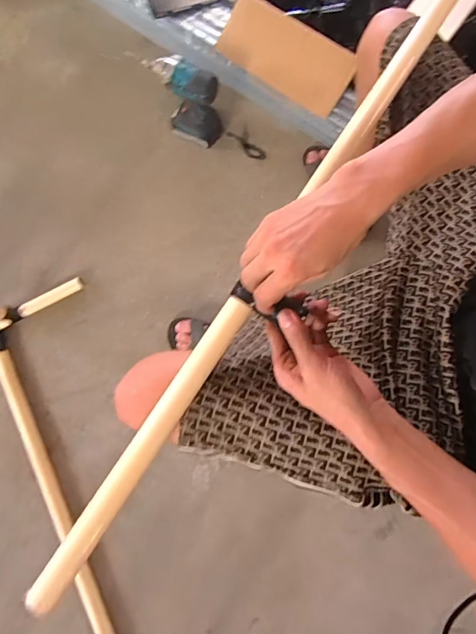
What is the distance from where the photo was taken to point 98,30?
1.017 meters

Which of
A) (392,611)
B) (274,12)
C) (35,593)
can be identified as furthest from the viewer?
(392,611)

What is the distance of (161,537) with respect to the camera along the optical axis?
955mm

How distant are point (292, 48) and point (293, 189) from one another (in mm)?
322

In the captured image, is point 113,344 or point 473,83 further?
point 113,344

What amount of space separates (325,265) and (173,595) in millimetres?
849

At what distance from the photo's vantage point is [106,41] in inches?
39.96

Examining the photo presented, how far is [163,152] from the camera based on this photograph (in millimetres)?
991

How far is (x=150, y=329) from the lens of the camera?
0.997m

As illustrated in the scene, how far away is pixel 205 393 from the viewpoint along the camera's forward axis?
1.524ft

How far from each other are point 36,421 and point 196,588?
463mm

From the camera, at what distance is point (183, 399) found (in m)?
0.448

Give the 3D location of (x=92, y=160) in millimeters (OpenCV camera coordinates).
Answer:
(-347, -389, 1000)

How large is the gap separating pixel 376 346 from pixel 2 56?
119.8 cm

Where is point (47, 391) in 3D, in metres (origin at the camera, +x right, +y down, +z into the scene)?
(-0.409, 0.144, 1.006)

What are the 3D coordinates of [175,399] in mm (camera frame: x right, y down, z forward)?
(-59, 74, 445)

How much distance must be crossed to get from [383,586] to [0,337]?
3.105 ft

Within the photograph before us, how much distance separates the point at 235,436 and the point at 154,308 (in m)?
0.582

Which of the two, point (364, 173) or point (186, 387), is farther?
point (186, 387)

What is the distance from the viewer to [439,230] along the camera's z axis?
1.551 ft

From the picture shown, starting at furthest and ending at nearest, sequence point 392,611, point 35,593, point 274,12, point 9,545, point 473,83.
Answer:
1. point 9,545
2. point 392,611
3. point 274,12
4. point 35,593
5. point 473,83

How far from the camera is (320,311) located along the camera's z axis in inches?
17.44
